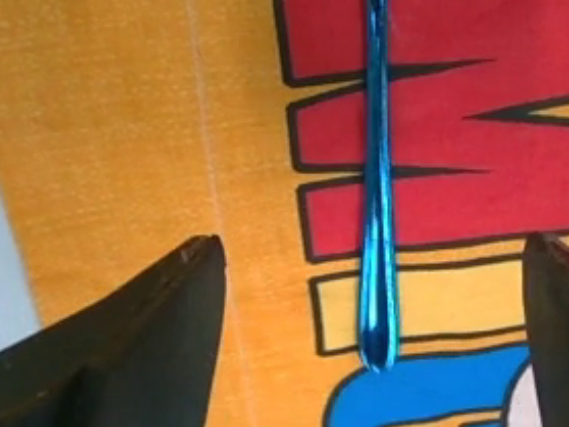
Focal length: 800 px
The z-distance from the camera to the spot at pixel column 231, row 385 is 22 cm.
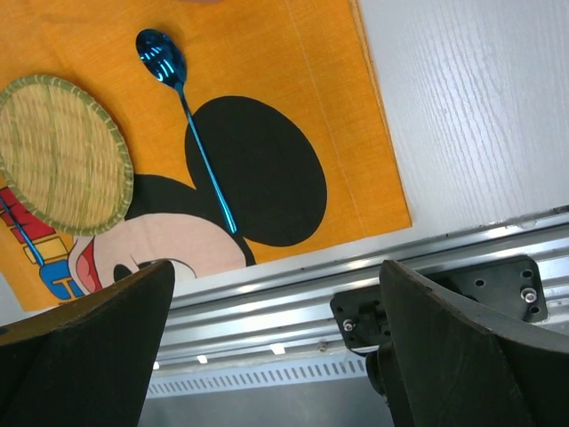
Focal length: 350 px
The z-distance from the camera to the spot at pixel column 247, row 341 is 44 cm.
